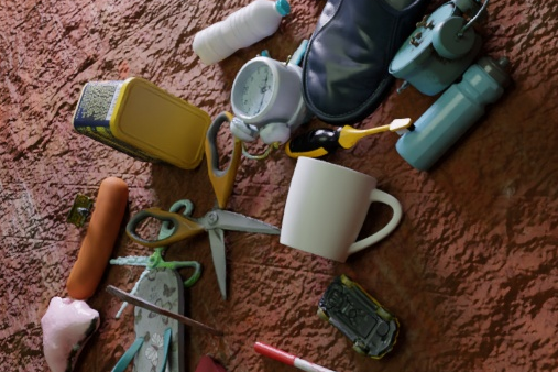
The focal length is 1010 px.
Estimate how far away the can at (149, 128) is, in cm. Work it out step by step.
Opposite edges: (81, 93), (205, 148)
Real size across the view ≈ 16.5 cm
Size in pixels = √((205 − 81)² + (148 − 93)²) = 136 px
Distance = focal length × real size / size in pixels = 1010 × 16.5 / 136 = 122.5 cm
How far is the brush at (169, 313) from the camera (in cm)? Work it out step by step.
Opposite edges: (106, 288), (222, 335)
Real size across the view ≈ 13.3 cm
Size in pixels = √((222 − 106)² + (335 − 288)²) = 125 px
Distance = focal length × real size / size in pixels = 1010 × 13.3 / 125 = 107.5 cm
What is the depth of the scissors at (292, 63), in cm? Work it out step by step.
Opposite edges: (263, 49), (296, 125)
Real size across the view ≈ 9.6 cm
Size in pixels = √((296 − 263)² + (125 − 49)²) = 83 px
Distance = focal length × real size / size in pixels = 1010 × 9.6 / 83 = 116.8 cm
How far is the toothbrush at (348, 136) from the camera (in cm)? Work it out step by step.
Opposite edges: (284, 147), (410, 129)
Real size across the view ≈ 13.0 cm
Size in pixels = √((410 − 284)² + (147 − 129)²) = 127 px
Distance = focal length × real size / size in pixels = 1010 × 13.0 / 127 = 103.4 cm
